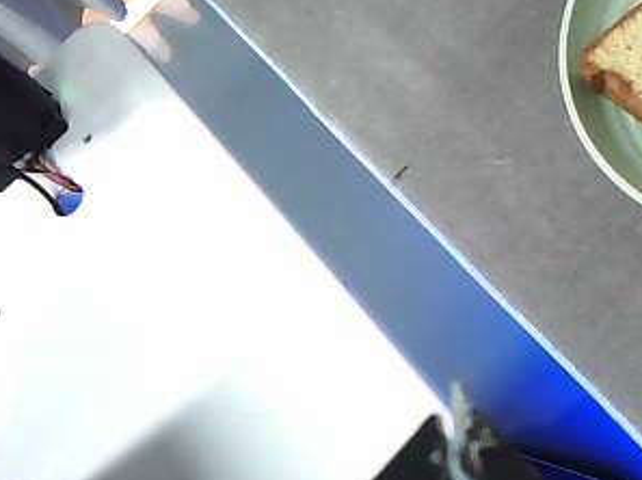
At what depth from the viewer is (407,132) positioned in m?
0.454

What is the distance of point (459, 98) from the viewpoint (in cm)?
44.8

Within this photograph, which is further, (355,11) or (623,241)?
(355,11)

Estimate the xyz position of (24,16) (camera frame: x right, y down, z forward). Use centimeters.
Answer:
(-46.1, -35.4, 163.1)

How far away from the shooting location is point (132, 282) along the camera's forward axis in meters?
0.494

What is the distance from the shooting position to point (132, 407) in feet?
1.522

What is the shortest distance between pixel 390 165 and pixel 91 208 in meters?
0.168

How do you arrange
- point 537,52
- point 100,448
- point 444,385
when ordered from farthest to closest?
point 100,448, point 537,52, point 444,385

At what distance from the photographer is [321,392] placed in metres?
0.419

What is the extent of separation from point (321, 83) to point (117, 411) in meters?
0.185

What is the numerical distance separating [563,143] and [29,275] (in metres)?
0.284

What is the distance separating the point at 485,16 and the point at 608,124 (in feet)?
0.338

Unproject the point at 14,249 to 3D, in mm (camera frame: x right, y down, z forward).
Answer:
(-159, 5, 542)

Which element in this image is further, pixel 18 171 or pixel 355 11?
pixel 18 171

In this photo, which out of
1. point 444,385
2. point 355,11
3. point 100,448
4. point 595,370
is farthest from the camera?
point 355,11

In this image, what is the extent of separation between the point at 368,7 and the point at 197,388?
8.12 inches

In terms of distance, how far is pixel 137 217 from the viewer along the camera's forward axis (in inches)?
20.05

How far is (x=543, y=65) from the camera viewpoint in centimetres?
43.2

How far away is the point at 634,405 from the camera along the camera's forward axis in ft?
1.154

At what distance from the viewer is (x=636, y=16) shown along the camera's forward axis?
0.385 m

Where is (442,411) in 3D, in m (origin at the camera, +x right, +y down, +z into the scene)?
(0.048, 0.069, 0.386)

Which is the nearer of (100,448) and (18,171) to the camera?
(100,448)

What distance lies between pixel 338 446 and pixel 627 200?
15.7 centimetres
